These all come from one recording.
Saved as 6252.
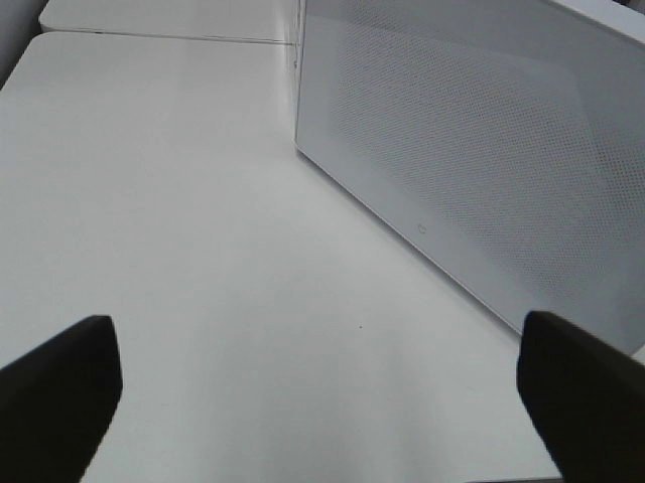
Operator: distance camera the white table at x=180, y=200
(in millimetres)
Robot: 487mm
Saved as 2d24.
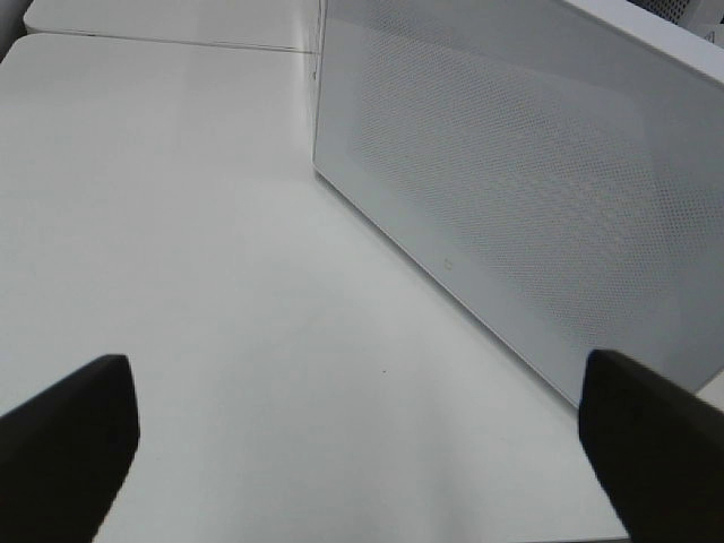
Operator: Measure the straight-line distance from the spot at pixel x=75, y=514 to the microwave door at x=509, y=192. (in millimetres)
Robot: 316mm
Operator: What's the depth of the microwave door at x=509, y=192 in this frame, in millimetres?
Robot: 365mm
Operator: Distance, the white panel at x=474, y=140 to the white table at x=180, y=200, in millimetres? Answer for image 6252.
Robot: 282mm
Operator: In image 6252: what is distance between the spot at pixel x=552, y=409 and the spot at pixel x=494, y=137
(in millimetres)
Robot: 259mm
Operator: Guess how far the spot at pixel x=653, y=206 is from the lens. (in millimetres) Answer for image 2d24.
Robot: 293mm
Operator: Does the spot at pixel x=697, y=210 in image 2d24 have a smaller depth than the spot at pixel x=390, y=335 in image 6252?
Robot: yes
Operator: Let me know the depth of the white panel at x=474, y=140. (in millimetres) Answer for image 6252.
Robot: 352mm
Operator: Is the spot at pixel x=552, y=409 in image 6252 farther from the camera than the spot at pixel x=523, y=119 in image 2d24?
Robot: no
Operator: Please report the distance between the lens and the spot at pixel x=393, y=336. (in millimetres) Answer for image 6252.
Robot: 401mm
